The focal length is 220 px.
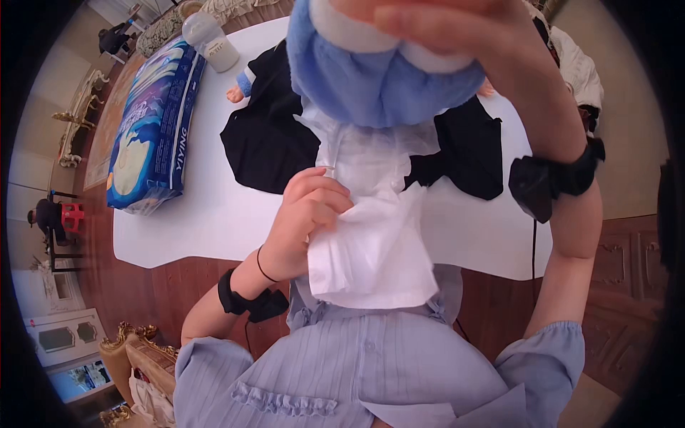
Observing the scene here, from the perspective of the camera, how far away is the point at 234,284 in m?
0.240

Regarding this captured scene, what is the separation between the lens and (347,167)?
273 millimetres

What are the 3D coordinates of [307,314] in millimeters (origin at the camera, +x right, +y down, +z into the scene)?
(-67, 188, 380)

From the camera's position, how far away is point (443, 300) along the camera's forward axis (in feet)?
1.308

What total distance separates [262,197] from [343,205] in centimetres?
16.3

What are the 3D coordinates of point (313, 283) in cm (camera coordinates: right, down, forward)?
(-2.4, 5.7, 17.4)

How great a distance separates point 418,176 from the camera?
0.278 meters

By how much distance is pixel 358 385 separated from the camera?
17.9 centimetres

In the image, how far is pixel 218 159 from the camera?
32.5cm

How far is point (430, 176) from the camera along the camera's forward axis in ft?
0.922

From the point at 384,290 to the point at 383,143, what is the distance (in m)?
0.198

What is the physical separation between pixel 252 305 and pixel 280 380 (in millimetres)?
114

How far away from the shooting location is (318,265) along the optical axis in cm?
18.5

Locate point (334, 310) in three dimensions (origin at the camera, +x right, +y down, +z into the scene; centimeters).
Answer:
(-1.6, 17.2, 37.0)

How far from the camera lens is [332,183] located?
0.213 metres
